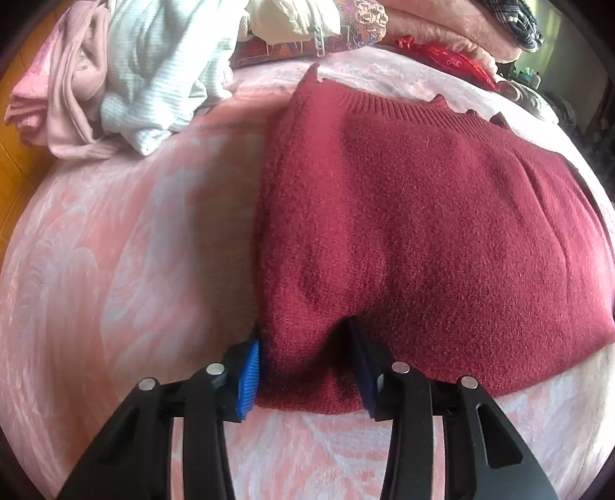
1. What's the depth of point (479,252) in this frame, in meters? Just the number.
0.112
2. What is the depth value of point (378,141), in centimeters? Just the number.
15.5
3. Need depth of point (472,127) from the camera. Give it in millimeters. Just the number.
180
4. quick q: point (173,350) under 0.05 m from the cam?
No
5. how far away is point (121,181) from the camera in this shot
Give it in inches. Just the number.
8.0
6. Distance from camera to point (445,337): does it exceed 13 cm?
No
